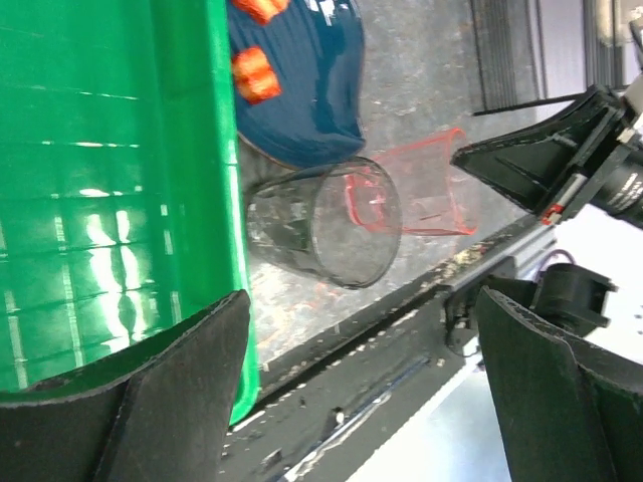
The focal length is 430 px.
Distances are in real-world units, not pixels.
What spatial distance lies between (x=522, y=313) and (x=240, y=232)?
0.168 meters

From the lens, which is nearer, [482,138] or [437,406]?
[437,406]

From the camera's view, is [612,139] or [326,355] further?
[326,355]

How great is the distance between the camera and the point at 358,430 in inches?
16.06

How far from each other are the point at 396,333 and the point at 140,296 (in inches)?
10.37

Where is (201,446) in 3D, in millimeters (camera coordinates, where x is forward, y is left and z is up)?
(105, 28, -48)

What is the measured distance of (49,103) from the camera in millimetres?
238

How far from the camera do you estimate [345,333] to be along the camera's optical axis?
40.5 cm

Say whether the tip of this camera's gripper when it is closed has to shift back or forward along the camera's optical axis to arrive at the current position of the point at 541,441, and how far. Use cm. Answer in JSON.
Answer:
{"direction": "back", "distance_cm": 6.0}

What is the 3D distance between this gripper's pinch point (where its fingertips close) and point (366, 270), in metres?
0.126

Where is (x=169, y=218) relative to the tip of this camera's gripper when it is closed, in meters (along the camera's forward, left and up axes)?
(0.129, 0.107, 0.034)

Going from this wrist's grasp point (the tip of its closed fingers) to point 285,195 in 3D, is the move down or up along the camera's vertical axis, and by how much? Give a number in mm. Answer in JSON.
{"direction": "up", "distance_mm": 48}

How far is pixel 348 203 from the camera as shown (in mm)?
262

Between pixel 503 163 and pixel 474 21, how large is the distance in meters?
0.299

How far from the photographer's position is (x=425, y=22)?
1.523 feet

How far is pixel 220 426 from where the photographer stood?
0.118 meters

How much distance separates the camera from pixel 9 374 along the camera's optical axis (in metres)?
0.230

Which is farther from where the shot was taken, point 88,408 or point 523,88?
point 523,88

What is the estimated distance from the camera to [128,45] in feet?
0.857

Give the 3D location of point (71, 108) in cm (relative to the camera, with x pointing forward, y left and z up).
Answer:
(24.4, 13.2, 7.0)

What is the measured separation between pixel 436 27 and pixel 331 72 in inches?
8.31

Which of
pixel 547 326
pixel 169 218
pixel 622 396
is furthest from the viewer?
pixel 169 218

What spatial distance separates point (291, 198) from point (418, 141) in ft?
0.820

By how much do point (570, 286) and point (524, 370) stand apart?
17.32 inches

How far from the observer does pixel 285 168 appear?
33.8cm

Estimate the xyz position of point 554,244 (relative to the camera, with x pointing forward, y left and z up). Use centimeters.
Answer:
(74.2, -42.2, -0.6)

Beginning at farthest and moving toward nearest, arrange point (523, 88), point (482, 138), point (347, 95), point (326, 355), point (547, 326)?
point (523, 88)
point (482, 138)
point (326, 355)
point (347, 95)
point (547, 326)
